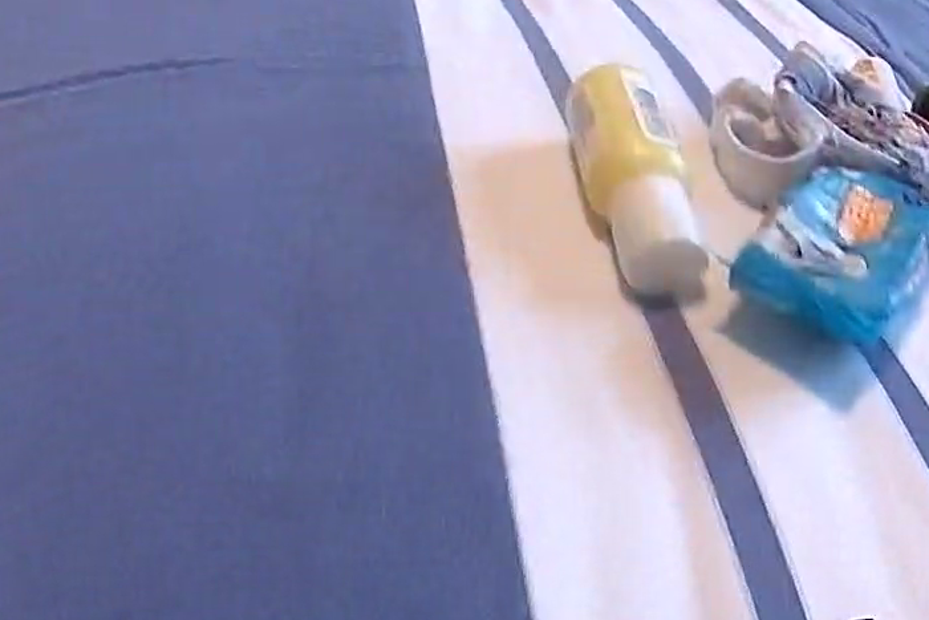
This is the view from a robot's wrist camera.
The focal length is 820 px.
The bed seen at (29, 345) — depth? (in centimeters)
19.4

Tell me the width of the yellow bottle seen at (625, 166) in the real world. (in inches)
1.2

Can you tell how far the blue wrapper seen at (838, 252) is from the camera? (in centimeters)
19.7

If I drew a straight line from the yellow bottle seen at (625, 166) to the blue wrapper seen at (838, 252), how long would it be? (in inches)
2.4

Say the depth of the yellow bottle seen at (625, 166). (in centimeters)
21.5

